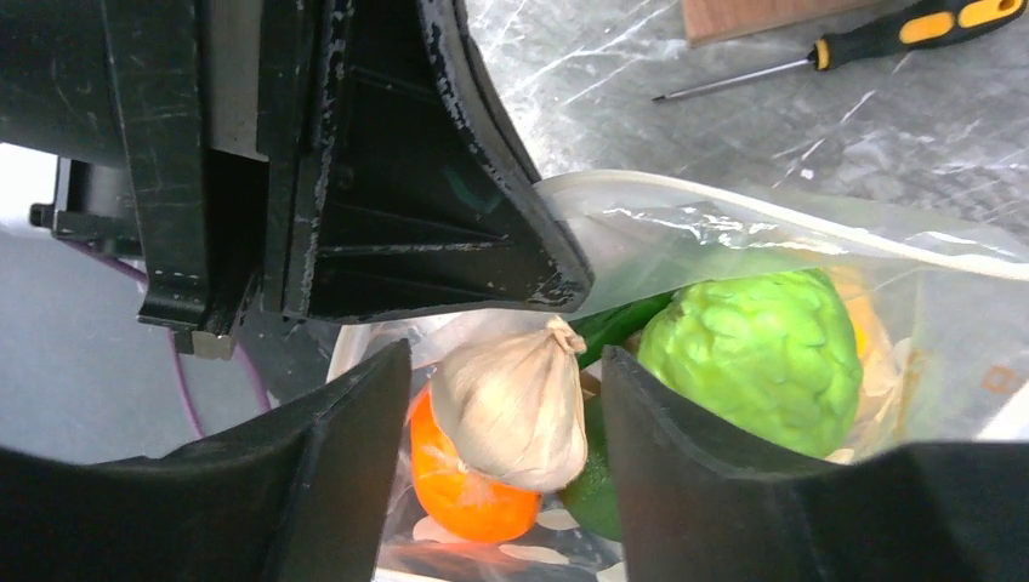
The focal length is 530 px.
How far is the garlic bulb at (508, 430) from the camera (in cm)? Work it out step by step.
Physical size: about 4.5 cm
Edges: (507, 334), (509, 486)
Size in the image = sqrt((509 - 507)^2 + (486 - 334)^2) = 152 px
Depth = focal length * physical size / size in the image = 530 * 4.5 / 152 = 15.7 cm
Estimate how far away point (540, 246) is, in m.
0.136
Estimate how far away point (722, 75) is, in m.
0.340
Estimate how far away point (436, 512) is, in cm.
19.7
